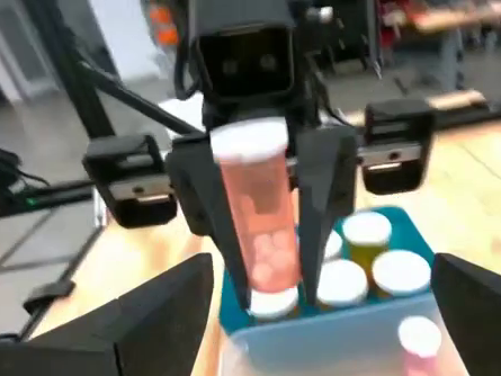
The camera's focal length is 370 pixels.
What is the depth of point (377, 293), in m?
0.297
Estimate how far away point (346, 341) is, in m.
0.284
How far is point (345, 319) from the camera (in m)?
0.272
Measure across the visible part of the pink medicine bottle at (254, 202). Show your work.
True size ≈ 6.5 cm
Edge pixels: (247, 120), (263, 292)
Size in the image = √((263 − 247)² + (292 − 120)²) = 173 px
